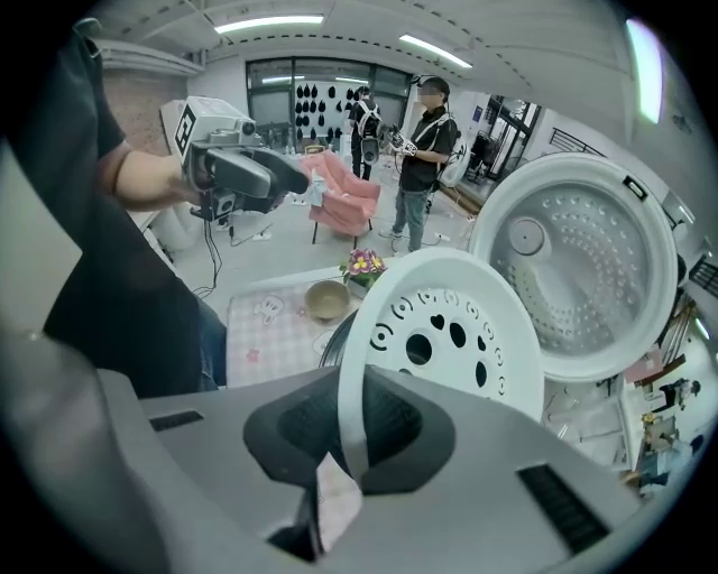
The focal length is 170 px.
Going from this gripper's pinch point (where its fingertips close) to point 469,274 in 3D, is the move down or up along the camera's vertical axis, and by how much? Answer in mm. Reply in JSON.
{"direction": "up", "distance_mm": 63}

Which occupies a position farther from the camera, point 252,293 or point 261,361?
point 252,293

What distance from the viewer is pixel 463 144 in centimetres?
99.1

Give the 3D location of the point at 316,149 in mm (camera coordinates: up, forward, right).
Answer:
(2879, 2999, -895)

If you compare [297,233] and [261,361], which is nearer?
[261,361]

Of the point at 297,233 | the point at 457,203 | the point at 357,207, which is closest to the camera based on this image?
the point at 357,207

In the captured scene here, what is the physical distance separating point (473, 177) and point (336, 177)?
4554mm

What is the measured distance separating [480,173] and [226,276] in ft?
20.150

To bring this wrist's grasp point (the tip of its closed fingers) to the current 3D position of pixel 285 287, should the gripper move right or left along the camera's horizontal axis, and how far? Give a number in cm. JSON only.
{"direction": "left", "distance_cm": 22.1}

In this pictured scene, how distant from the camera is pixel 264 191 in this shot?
13.5 centimetres

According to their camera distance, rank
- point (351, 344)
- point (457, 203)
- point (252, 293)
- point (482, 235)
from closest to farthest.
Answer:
point (351, 344)
point (482, 235)
point (252, 293)
point (457, 203)

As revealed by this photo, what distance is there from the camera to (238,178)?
0.127 m

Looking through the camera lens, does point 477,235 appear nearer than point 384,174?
Yes

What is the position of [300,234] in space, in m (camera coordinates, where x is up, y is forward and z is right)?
(0.588, 1.912, -0.699)

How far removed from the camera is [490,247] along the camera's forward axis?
20.2 cm

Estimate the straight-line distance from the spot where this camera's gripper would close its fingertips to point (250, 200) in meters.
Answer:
0.256

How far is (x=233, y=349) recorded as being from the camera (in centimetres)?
36.5

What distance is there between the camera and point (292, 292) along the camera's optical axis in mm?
494

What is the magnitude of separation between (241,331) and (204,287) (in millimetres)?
1608

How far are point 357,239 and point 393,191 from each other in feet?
5.538

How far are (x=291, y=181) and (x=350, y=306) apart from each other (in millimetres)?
355

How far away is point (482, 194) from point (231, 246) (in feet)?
16.502

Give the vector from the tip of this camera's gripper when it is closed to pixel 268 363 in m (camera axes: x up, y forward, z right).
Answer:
(-0.141, 0.254, -0.212)

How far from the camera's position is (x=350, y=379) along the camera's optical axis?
93 millimetres

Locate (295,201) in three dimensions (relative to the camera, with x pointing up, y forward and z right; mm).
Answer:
(1304, 2410, -992)

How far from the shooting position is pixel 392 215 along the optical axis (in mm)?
2351

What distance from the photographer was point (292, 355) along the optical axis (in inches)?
15.02
